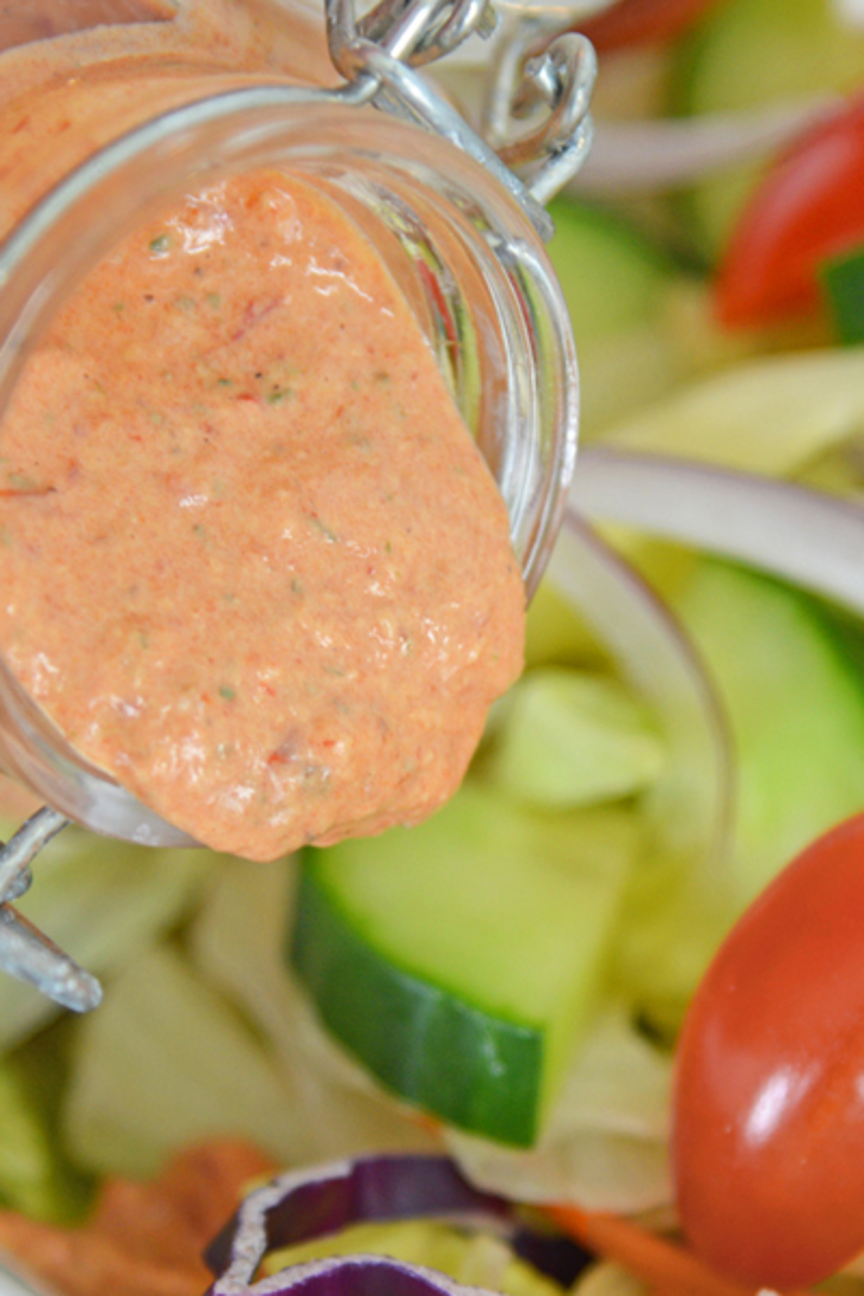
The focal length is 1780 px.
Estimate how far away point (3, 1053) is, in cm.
16.0
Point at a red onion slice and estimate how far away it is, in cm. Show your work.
Position in the image: (657, 681)
Opposite edges: (584, 452), (722, 858)
Size in pixels = √((722 - 584)² + (858 - 452)²) = 429 px
Physical size ≈ 3.7 cm
Depth = focal length · physical size / size in pixels = 1780 · 3.7 / 429 = 15.4 cm
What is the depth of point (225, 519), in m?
0.113
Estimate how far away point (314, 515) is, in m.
0.114
